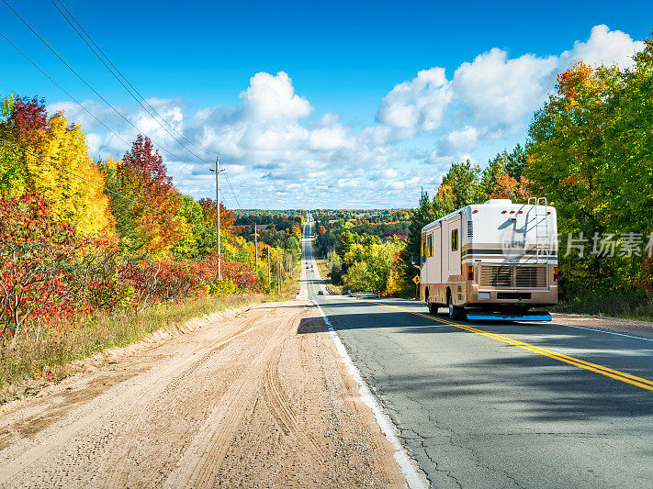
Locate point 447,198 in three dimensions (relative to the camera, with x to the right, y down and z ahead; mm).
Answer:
(14144, -5347, 60734)

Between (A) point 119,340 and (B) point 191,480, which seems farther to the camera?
(A) point 119,340

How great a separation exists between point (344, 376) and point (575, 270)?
2204cm

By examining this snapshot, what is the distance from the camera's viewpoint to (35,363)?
936cm

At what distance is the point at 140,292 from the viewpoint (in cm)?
2016

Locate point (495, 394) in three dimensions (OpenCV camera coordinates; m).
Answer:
(2.33, 2.07, 7.17)

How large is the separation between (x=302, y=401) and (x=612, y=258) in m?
23.2

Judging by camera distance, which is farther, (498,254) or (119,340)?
(498,254)

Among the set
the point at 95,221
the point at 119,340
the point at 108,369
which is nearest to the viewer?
the point at 108,369

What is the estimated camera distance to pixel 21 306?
1075 centimetres

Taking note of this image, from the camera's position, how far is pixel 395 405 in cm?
686

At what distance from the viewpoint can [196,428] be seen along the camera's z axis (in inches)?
236

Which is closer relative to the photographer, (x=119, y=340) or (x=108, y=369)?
(x=108, y=369)

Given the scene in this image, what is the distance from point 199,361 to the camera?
11289 mm

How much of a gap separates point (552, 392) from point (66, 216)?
36.9 m

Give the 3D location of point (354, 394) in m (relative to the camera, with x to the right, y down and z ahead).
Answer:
(0.40, 2.17, 7.59)

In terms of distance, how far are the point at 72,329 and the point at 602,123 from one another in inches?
1090

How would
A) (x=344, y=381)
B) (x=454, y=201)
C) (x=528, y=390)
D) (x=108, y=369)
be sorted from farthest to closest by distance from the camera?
(x=454, y=201), (x=108, y=369), (x=344, y=381), (x=528, y=390)

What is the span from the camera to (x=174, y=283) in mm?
24993

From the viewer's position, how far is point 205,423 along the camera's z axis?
245 inches

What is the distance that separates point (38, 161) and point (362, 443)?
119 ft

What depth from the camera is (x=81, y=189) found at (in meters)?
38.2

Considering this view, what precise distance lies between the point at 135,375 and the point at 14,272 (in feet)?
11.4
